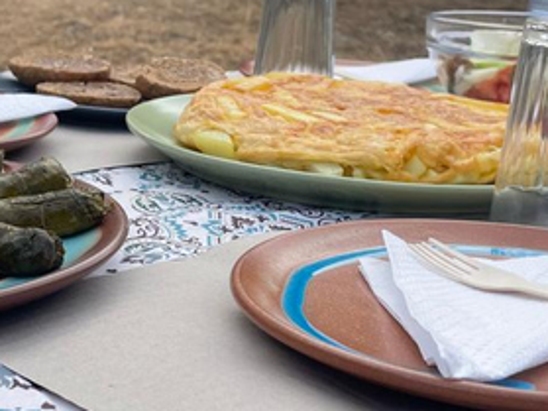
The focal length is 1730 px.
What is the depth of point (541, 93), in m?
0.90
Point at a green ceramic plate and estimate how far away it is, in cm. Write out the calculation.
Position in the image: (303, 181)
Edge pixels: (126, 126), (484, 217)
Span in the image = √((484 - 126)² + (217 - 126)²) = 369 px
Actual span ≈ 20.8 cm
Distance from the camera = focal length · actual span / span in the image = 1730 · 20.8 / 369 = 97.5 cm
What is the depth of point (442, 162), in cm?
97.4
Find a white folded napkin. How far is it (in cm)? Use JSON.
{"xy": [525, 319], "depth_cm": 70.7}
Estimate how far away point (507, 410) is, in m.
0.64
